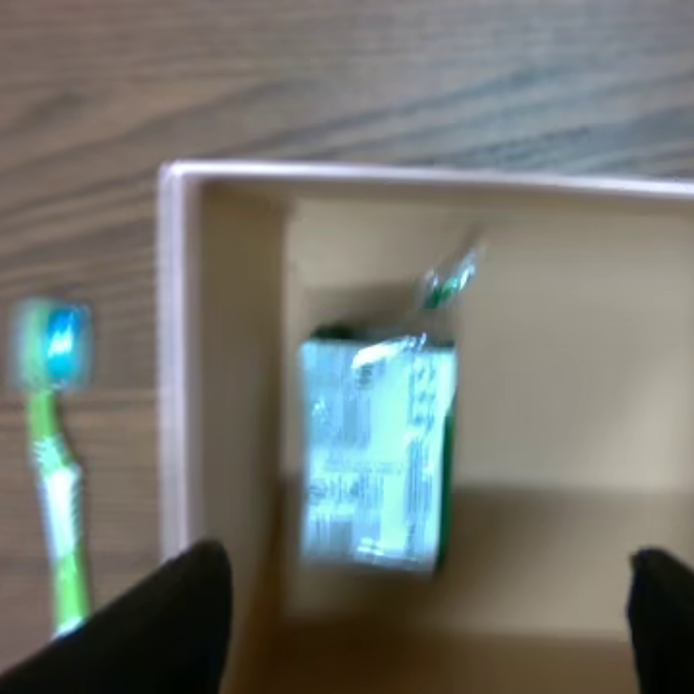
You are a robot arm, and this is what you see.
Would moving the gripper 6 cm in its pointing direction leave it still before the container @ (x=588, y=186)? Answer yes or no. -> yes
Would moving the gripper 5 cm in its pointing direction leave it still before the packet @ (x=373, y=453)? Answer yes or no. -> yes
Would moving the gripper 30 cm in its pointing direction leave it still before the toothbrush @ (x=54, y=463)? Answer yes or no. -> no
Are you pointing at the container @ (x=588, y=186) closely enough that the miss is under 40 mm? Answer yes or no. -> no
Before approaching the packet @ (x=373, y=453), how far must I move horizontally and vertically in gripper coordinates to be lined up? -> left 2.3 cm and down 6.6 cm
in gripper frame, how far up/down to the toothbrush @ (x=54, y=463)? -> down 8.8 cm
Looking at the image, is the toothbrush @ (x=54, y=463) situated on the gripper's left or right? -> left
